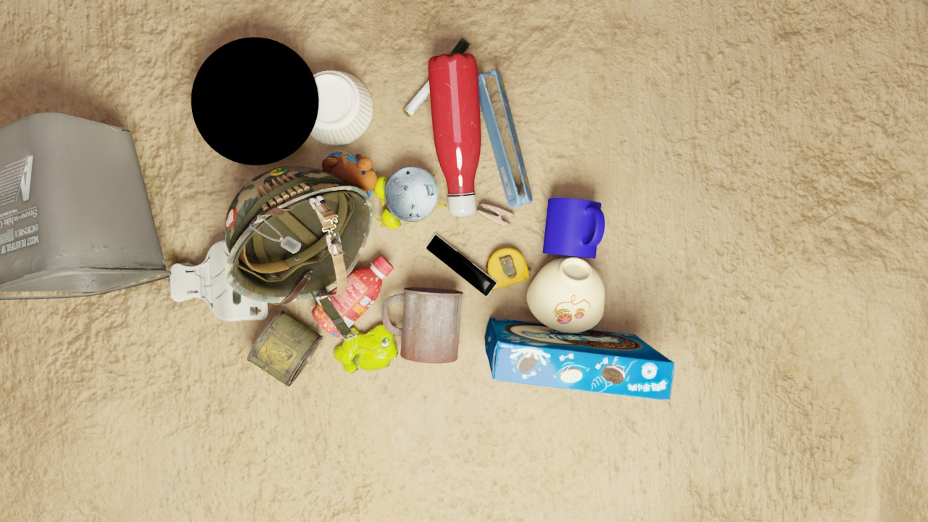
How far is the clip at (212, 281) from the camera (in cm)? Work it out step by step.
Edge pixels: (174, 301), (261, 301)
Actual size across the line of sight ~ 13.2 cm
Size in the image = 261 - 174 = 87 px
Focal length ~ 670 px
Distance from the camera = focal length * actual size / size in the image = 670 * 13.2 / 87 = 101.7 cm
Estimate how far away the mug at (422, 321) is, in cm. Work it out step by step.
Edge pixels: (381, 319), (460, 319)
Actual size across the line of sight ~ 11.9 cm
Size in the image = 460 - 381 = 79 px
Distance from the camera = focal length * actual size / size in the image = 670 * 11.9 / 79 = 100.9 cm
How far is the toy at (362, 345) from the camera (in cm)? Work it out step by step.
Edge pixels: (333, 350), (397, 350)
Actual size across the line of sight ~ 9.9 cm
Size in the image = 397 - 333 = 64 px
Distance from the camera = focal length * actual size / size in the image = 670 * 9.9 / 64 = 103.6 cm
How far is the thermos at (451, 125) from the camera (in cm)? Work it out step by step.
Edge pixels: (452, 54), (464, 216)
Actual size across the line of sight ~ 24.6 cm
Size in the image = sqrt((464 - 452)**2 + (216 - 54)**2) = 162 px
Distance from the camera = focal length * actual size / size in the image = 670 * 24.6 / 162 = 101.7 cm
